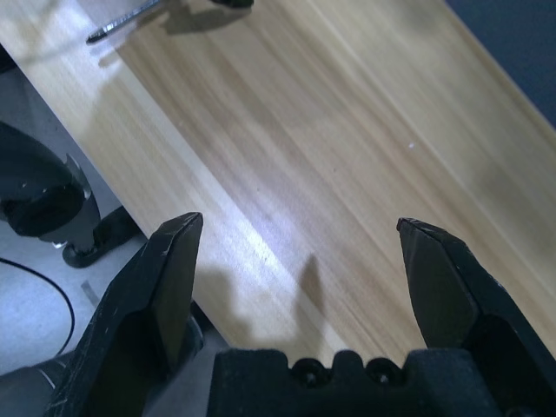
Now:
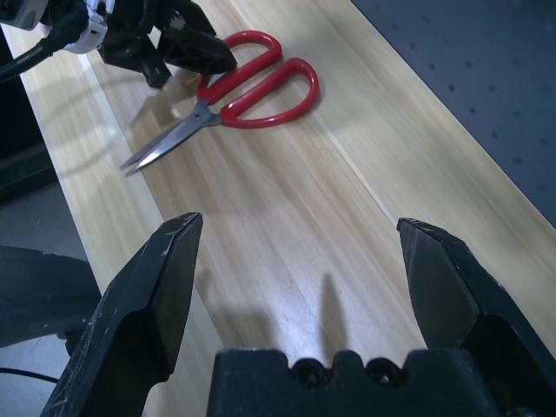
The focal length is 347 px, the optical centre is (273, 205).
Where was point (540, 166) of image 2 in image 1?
out of view
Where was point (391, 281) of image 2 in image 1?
[311, 61]
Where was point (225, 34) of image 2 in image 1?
out of view
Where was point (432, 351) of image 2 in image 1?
on the gripper
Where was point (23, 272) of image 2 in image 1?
out of view
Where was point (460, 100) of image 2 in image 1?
out of view
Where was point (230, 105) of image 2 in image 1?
out of view
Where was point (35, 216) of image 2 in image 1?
out of view
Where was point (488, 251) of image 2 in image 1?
[391, 34]
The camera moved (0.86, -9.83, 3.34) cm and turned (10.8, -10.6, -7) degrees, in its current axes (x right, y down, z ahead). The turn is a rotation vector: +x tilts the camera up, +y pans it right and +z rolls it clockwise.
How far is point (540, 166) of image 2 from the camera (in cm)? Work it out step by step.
Same point in image 1: out of view, so can't triangulate
Estimated depth ≈ 22.9 cm
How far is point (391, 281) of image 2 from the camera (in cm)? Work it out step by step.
Same point in image 1: (311, 61)
Lens distortion: small
Corrected for the turn = (311, 61) rotated by (-10.8, 10.6, 7) degrees = (387, 138)
Disparity in y = 138 - 281 = -143 px
Pixels from centre = 138 - 205 = -67 px
Depth = (focal length * move down - pixels from centre * move ahead) / disparity = (347 * (-9.83) - (-67) * 3.34) / (-143) = (-3411.01 - (-223.78)) / (-143) = -3187.23 / (-143) = 22.3 cm
